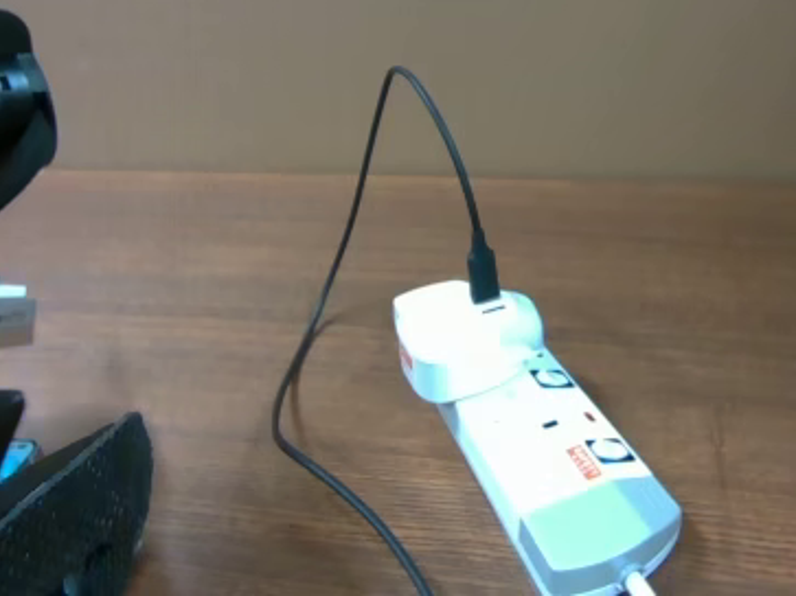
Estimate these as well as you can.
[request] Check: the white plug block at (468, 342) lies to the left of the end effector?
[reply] Yes.
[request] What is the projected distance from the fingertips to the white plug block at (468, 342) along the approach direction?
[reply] Around 206 millimeters forward.
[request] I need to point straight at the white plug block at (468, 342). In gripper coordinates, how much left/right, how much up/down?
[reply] The gripper should go 13 millimeters left and 130 millimeters down.
